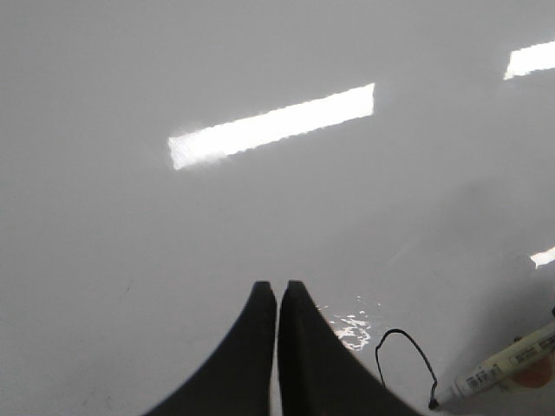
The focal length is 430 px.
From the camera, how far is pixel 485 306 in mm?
330

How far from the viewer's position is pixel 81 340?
0.922ft

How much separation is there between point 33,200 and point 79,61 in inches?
4.80

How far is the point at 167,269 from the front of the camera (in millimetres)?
305

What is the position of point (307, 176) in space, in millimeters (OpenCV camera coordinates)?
(24, -12, 346)

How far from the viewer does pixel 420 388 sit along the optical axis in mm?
303

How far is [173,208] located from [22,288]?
11.0 centimetres

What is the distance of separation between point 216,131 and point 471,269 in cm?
23.1

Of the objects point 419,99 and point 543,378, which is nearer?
point 543,378

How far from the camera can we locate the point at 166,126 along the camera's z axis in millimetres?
344

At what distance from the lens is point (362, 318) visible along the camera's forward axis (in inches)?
12.31

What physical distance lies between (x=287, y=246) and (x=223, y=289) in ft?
0.19

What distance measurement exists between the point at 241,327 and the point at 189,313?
0.22m

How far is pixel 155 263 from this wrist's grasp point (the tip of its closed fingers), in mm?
208

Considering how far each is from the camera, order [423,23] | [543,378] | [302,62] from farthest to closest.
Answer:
[423,23] → [302,62] → [543,378]

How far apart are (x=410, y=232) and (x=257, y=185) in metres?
0.13

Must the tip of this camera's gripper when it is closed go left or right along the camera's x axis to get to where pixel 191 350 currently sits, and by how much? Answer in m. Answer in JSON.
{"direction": "left", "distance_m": 0.058}

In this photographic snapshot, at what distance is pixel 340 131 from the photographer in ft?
1.20

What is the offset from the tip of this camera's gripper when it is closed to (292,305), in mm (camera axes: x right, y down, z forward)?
(4, -7, -19)

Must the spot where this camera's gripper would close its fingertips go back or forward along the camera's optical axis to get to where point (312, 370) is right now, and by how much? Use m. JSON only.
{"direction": "back", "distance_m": 0.043}

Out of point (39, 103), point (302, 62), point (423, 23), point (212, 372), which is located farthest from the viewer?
point (423, 23)

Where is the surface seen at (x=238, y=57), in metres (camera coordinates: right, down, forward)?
(-0.035, -0.118, 0.379)

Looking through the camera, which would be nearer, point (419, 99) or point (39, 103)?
point (39, 103)

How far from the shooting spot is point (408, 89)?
393mm

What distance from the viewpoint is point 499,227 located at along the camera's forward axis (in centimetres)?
35.5

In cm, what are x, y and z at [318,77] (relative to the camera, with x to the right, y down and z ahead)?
(3.6, -10.2, 38.4)

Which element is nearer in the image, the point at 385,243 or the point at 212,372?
the point at 212,372
